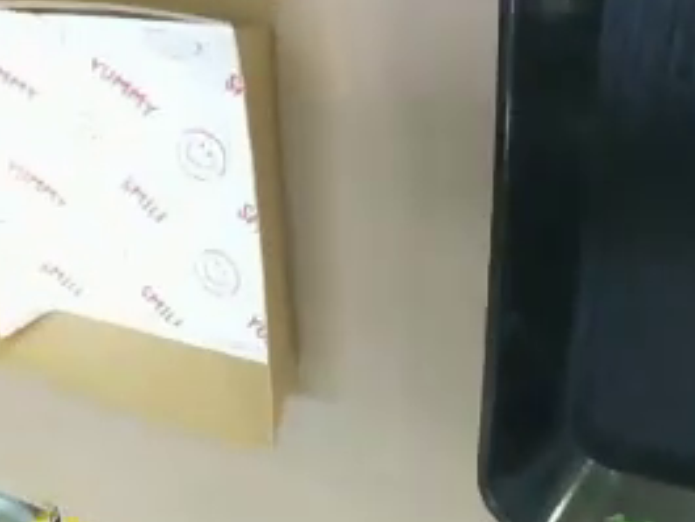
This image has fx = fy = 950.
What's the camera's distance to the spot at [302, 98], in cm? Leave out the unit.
27.2
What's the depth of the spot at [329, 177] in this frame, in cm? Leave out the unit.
28.1
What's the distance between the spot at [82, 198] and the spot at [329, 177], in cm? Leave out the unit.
9.9
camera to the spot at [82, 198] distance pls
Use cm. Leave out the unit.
32.6
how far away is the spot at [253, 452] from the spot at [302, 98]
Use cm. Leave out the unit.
14.8
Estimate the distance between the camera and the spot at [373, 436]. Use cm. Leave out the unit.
32.5
